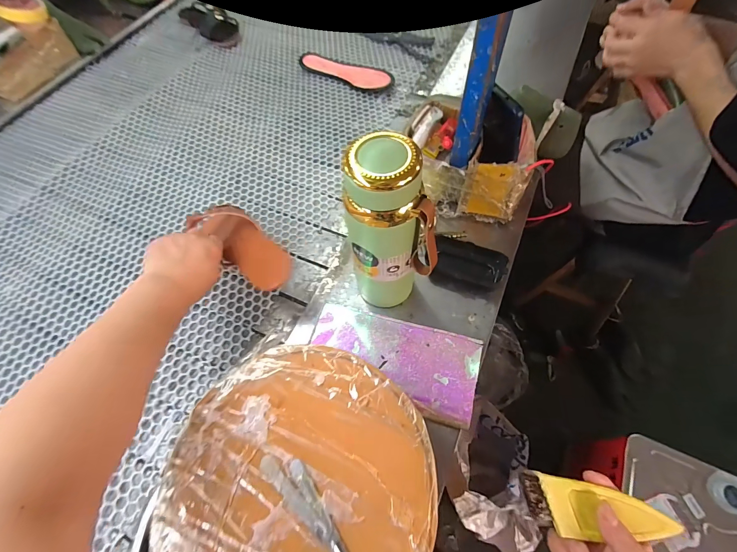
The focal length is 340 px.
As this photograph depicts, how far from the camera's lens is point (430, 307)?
47.3 centimetres

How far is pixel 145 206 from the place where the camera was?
620 mm

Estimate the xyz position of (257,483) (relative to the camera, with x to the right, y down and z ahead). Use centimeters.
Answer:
(-10.2, 19.0, 31.2)

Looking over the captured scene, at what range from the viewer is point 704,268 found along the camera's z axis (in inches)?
50.45

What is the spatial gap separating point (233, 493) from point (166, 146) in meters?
0.676

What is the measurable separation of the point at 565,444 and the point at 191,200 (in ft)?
4.008

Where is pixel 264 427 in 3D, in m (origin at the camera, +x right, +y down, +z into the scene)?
(-0.102, 0.148, 0.333)

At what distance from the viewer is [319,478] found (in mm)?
310

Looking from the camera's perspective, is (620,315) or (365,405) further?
(620,315)

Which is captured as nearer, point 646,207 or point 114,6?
point 646,207

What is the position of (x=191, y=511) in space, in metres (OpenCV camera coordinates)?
(-0.158, 0.211, 0.306)

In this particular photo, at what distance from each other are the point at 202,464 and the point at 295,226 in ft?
1.204

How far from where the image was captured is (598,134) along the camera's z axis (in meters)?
0.773

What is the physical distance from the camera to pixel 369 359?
1.377ft

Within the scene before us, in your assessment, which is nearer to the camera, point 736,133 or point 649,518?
point 649,518

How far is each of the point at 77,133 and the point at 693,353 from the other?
81.81 inches

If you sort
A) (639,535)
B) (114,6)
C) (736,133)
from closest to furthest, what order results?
(639,535)
(736,133)
(114,6)

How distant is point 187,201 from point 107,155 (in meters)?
0.246

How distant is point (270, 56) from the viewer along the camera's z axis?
0.852 metres

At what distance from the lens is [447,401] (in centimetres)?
39.3

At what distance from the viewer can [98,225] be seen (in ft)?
1.986

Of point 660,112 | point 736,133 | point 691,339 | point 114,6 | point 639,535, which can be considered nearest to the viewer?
point 639,535

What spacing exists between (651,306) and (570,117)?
0.980 m
